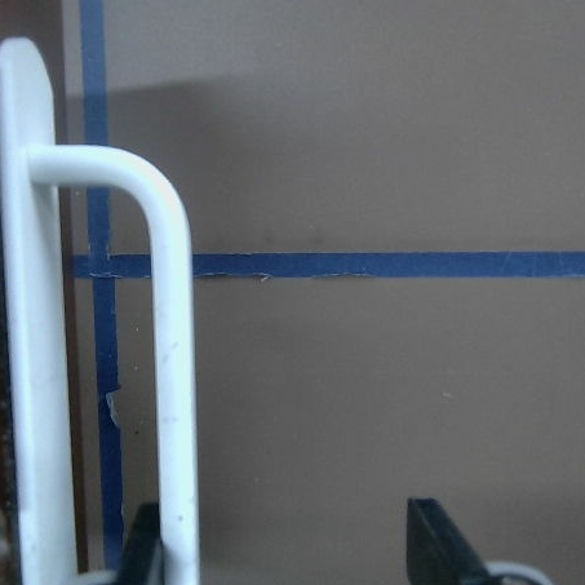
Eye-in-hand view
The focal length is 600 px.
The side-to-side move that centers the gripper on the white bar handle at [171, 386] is 3 centimetres left.
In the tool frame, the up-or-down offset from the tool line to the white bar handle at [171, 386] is 4 centimetres up.
